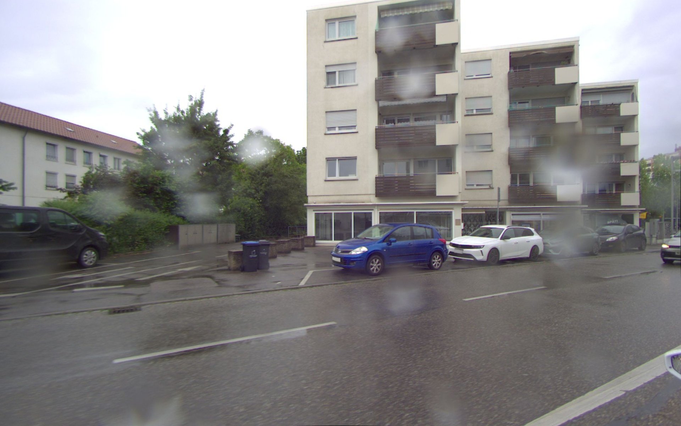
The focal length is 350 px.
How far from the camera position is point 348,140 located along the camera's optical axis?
21193mm

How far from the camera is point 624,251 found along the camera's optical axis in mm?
17330

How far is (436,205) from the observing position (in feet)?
65.7

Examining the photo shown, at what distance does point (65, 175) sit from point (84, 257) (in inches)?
1158

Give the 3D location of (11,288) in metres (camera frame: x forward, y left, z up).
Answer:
(8.01, 7.60, -1.59)

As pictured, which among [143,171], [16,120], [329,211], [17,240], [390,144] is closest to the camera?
[17,240]

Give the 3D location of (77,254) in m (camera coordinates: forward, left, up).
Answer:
(11.23, 8.56, -1.21)

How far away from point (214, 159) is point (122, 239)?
8.22 metres

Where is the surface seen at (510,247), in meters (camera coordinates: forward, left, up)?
(13.84, -6.62, -1.22)

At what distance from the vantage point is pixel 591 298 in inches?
268

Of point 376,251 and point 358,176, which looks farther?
point 358,176

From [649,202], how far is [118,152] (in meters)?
62.1

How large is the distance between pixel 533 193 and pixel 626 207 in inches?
577

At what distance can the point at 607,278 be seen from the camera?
9.06m

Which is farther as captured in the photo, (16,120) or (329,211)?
(16,120)

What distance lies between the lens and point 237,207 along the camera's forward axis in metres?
26.3

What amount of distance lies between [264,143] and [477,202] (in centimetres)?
2493

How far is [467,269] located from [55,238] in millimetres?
12953

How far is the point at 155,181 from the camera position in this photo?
18.6 meters

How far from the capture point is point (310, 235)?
2093cm

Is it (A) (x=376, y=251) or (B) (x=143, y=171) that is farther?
(B) (x=143, y=171)

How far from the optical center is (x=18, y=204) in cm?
2965

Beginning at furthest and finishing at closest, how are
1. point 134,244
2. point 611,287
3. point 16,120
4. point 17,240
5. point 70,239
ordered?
point 16,120, point 134,244, point 70,239, point 17,240, point 611,287
